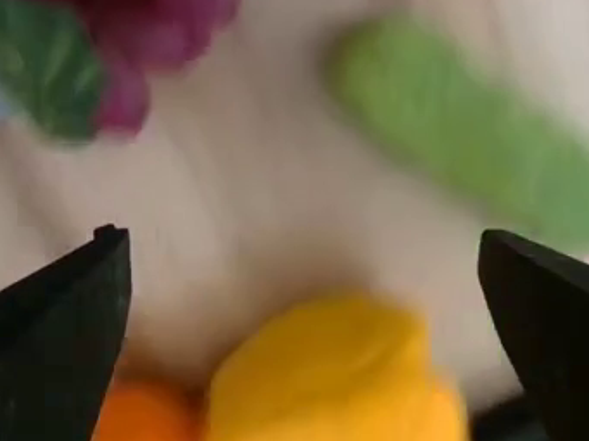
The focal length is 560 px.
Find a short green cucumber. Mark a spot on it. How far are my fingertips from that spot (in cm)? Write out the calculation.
Where the fingertips would meet: pixel (316, 250), depth ≈ 10.9 cm
Short green cucumber: pixel (482, 139), depth ≈ 16.6 cm
Ahead = object depth - fingertip depth = 16.6 - 10.9 = 5.7 cm
Right of the fingertips ≈ 5.5 cm
Down from the fingertips ≈ -2.3 cm
Total distance = sqrt(ahead^2 + right^2 + down^2) = sqrt(5.7^2 + 5.5^2 + (-2.3)^2) = 8.2 cm
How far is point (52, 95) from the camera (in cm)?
13.7
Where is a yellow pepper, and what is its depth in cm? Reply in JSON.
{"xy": [327, 384], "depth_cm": 15.8}
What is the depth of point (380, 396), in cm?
15.3
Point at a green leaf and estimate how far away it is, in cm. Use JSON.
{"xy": [49, 61], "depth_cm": 13.4}
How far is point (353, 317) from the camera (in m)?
0.181
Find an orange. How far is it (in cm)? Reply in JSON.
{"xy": [137, 424], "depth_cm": 17.7}
